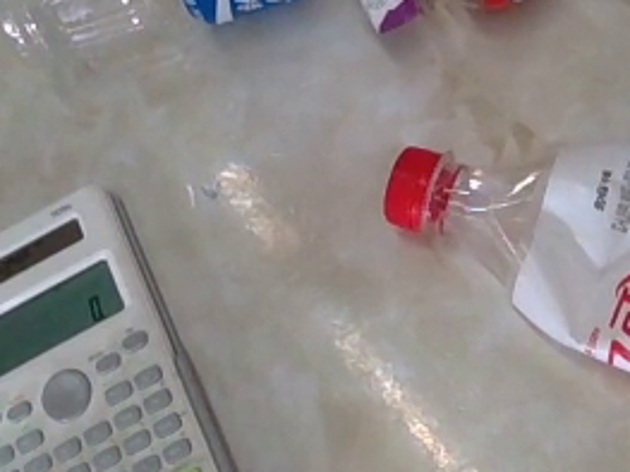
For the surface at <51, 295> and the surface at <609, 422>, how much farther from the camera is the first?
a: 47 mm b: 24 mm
a: 47 mm
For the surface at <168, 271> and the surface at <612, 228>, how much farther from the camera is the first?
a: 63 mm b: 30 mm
a: 63 mm
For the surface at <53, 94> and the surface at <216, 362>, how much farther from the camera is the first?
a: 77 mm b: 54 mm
b: 54 mm
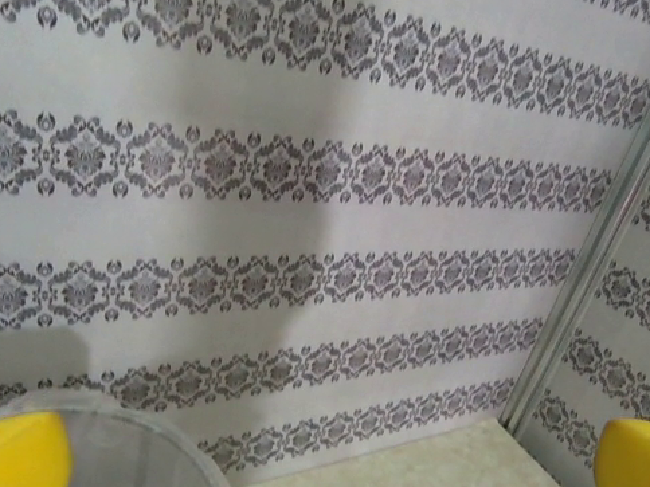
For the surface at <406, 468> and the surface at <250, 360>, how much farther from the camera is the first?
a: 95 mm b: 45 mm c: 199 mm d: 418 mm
c: 199 mm
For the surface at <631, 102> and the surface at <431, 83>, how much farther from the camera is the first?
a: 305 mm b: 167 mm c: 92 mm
b: 167 mm
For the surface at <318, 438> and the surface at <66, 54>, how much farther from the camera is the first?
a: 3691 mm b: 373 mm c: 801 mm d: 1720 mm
b: 373 mm
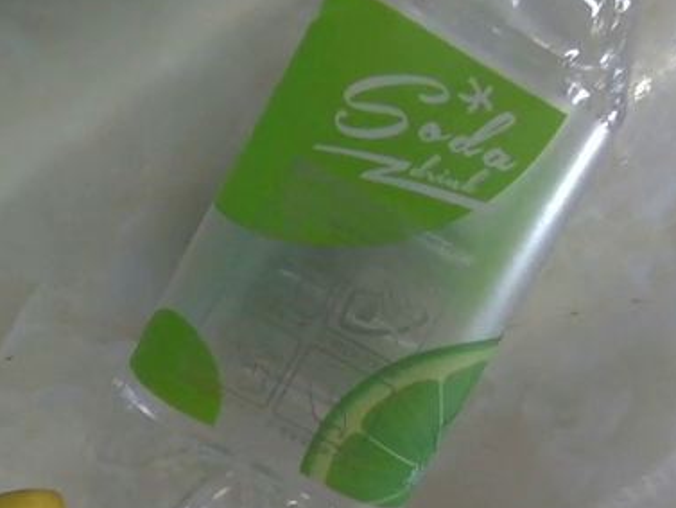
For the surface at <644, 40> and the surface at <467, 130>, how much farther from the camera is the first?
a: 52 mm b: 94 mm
a: 52 mm
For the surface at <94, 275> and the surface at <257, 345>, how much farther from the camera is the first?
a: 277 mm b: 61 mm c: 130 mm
b: 61 mm
